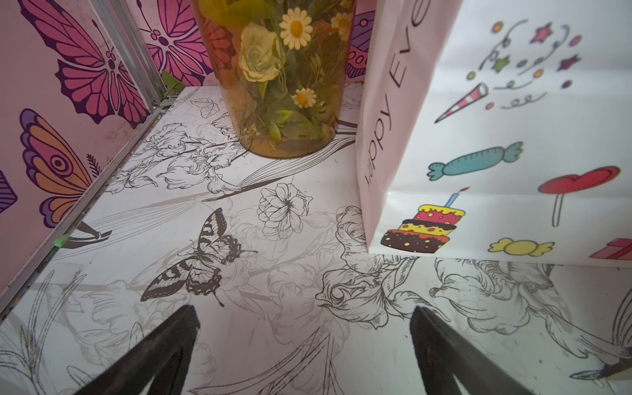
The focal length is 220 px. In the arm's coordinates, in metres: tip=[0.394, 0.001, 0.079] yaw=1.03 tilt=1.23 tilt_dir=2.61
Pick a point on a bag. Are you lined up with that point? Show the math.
Bag: pixel (494, 137)
Going straight down, the gripper lands at: (309, 353)
Error right in the image: about 0.086 m
Error up in the image: about 0.056 m
Image right, in the arm's axes = (cos(yaw), sin(yaw)) = (cos(1.03), sin(1.03)) = (0.515, 0.857)
Image up, in the arm's axes = (-sin(yaw), cos(yaw)) = (-0.857, 0.515)
Move = error right * image right + error up * image up = 0.086 * (0.515, 0.857) + 0.056 * (-0.857, 0.515) = (-0.004, 0.103) m
New position = tip + move = (0.394, 0.001) + (-0.004, 0.103) = (0.390, 0.104) m
Length of the move = sqrt((-0.004)^2 + 0.103^2) = 0.103 m
Lined up (within 0.02 m)? 0.103 >= 0.02, so no
